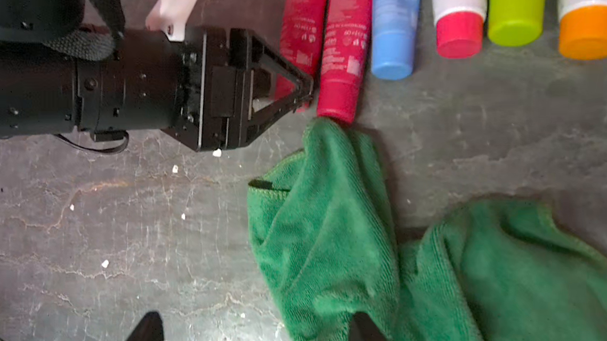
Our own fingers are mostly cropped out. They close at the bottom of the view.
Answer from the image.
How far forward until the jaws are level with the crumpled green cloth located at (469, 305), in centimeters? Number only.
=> 8.0
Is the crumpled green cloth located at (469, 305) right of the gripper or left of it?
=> right
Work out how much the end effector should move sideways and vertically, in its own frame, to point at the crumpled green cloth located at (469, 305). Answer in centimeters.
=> right: 12.1 and down: 8.6
